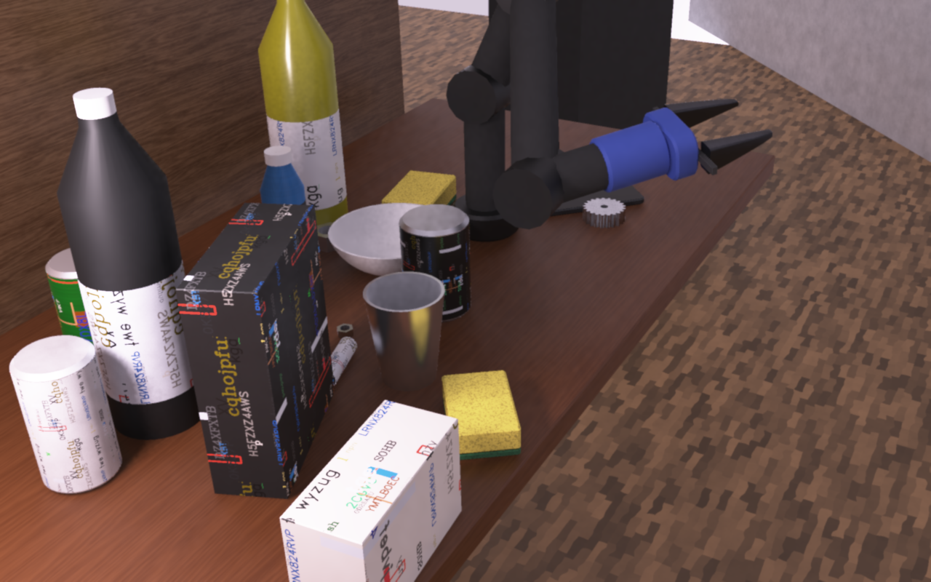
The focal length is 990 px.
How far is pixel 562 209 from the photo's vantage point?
129.6 cm

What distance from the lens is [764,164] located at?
4.692 feet

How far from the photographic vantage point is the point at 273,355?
773 mm

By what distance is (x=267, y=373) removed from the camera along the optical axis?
30.19 inches

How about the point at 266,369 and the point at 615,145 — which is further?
the point at 615,145

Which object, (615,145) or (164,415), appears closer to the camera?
(164,415)

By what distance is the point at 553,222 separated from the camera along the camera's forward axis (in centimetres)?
128.0

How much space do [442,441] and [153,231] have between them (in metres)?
0.300

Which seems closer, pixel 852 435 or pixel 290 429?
pixel 290 429

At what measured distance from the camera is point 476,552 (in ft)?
6.826

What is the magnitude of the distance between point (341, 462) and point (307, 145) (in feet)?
1.861

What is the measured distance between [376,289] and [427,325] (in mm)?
71

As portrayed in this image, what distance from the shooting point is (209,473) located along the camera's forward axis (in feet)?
2.824

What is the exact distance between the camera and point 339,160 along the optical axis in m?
1.233

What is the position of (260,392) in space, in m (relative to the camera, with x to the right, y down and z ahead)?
(-0.161, 0.079, 0.777)

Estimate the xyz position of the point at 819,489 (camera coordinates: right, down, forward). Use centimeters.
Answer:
(79.2, 44.4, 222.5)

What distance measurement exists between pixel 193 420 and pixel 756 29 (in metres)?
4.669
